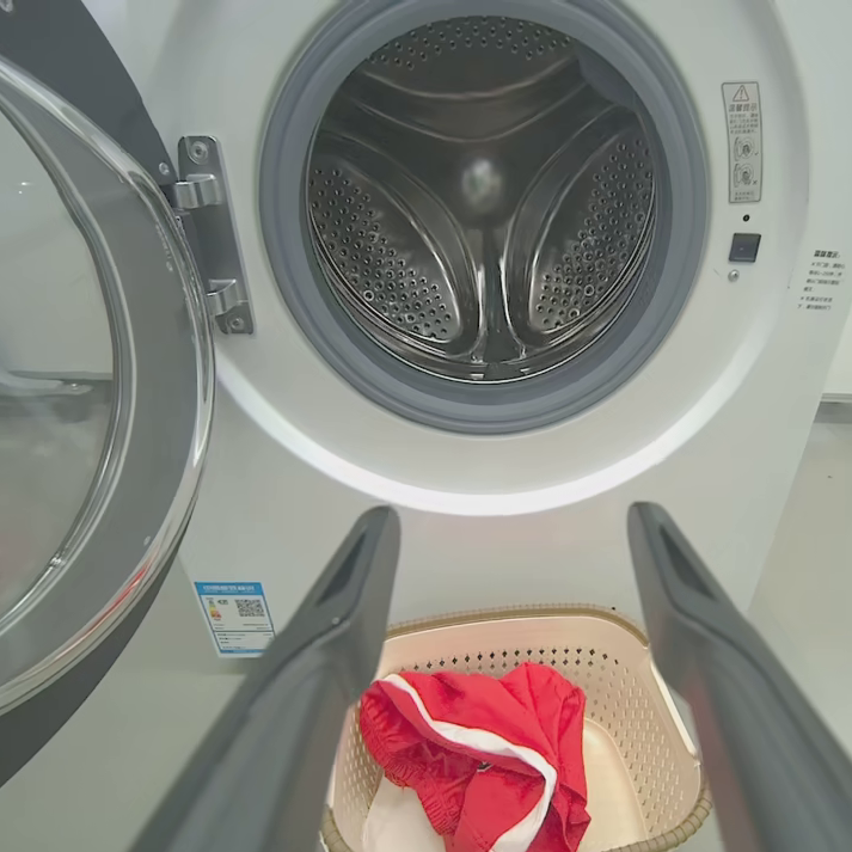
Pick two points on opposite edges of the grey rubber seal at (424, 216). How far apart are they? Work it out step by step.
True size ~ 31.2 cm
Edges: (261, 216), (708, 216)
Apparent size = 708 - 261 = 447 px
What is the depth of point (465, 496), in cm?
51.8
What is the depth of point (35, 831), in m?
0.46
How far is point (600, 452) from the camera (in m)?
0.51
